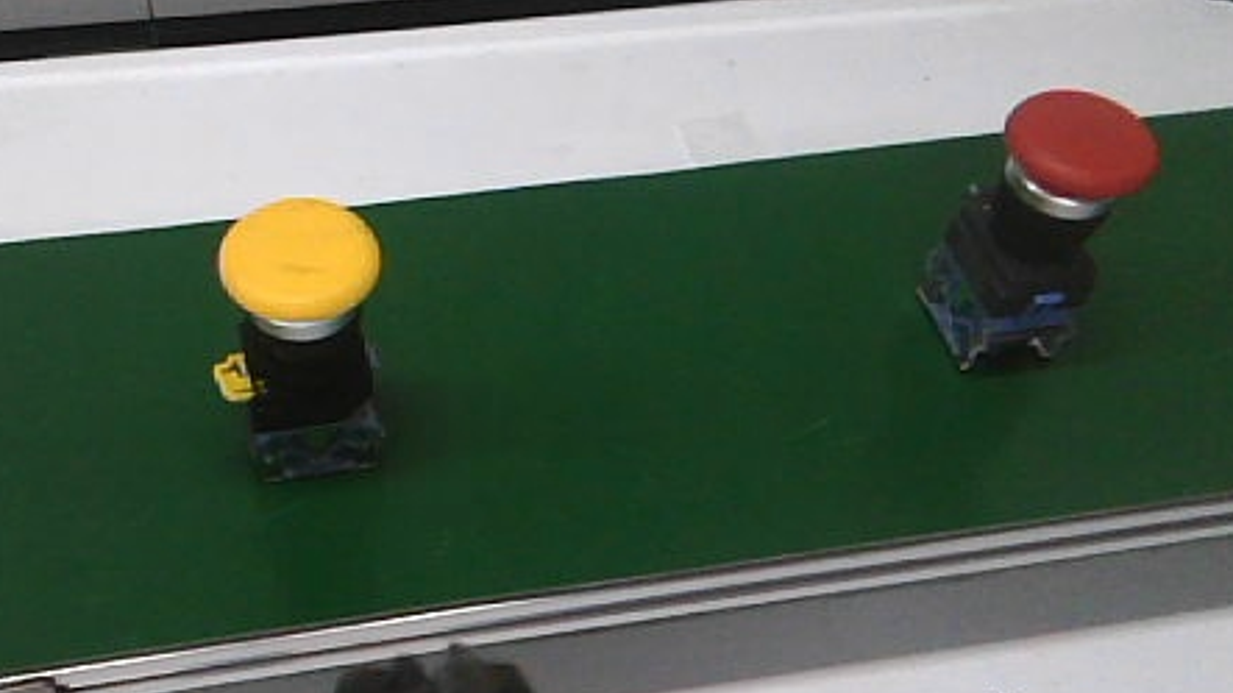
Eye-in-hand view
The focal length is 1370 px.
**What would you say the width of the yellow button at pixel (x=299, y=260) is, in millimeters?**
38 millimeters

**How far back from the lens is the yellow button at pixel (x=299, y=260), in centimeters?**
32.4 centimeters

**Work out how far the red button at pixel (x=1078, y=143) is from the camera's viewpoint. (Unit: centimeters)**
35.8 centimeters

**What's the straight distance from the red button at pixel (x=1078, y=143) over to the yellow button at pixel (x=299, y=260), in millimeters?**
205 millimeters

